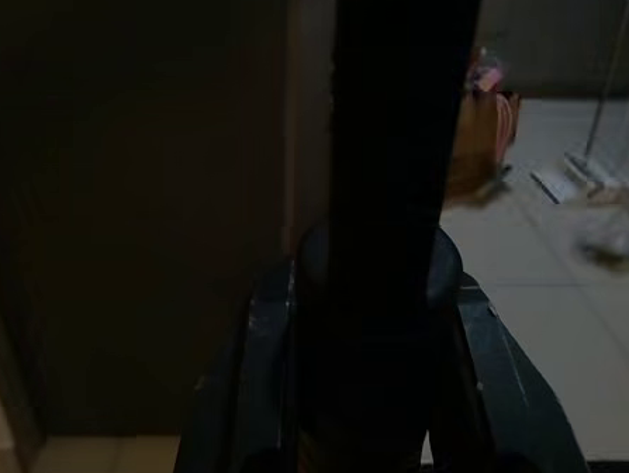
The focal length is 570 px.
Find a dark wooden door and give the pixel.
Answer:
[92, 148]

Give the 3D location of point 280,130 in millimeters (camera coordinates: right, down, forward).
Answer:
(-39, -127, 659)

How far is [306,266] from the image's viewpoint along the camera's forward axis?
2.97 inches

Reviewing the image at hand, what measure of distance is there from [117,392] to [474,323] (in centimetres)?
88.1

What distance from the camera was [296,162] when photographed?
2.258ft

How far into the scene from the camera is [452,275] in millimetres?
73

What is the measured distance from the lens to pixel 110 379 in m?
0.854

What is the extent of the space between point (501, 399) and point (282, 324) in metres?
0.030

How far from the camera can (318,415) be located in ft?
0.276

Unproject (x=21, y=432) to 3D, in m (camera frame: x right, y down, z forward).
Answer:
(-0.450, 0.302, 0.872)

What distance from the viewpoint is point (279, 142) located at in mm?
668

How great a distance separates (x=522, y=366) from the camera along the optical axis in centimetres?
7.3

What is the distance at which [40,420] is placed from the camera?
910 millimetres
